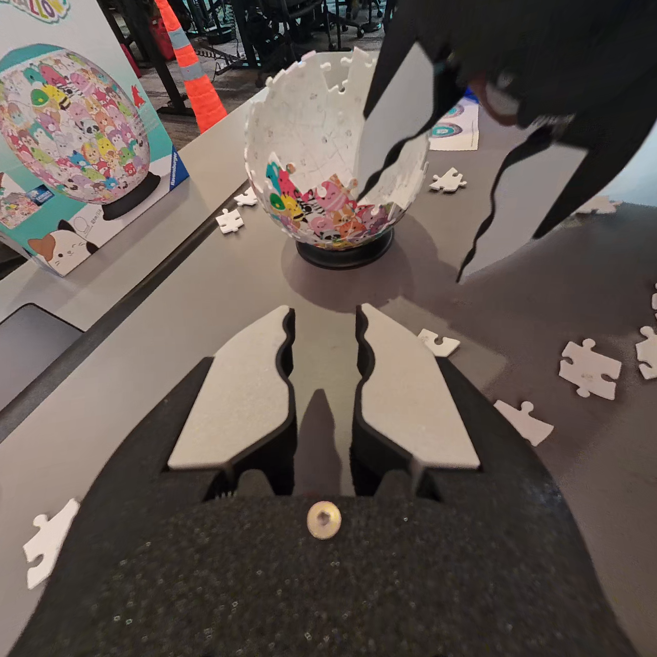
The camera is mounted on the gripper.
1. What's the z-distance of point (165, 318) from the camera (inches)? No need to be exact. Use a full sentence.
From the lens, point (165, 318) is about 9 inches away.
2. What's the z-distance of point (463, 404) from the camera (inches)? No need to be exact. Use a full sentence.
From the lens, point (463, 404) is about 3 inches away.
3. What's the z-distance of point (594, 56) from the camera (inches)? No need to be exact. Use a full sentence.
From the lens, point (594, 56) is about 4 inches away.
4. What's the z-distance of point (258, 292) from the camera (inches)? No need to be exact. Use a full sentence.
From the lens, point (258, 292) is about 9 inches away.
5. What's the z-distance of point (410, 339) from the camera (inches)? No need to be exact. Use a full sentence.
From the lens, point (410, 339) is about 4 inches away.
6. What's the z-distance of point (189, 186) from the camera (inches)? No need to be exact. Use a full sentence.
From the lens, point (189, 186) is about 14 inches away.
